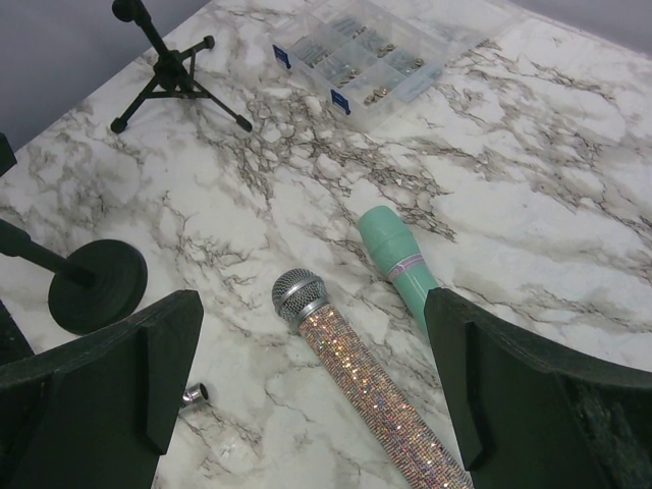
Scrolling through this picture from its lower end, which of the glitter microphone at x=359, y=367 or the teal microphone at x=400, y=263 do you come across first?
the glitter microphone
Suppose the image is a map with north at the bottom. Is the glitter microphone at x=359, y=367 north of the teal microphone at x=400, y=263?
yes
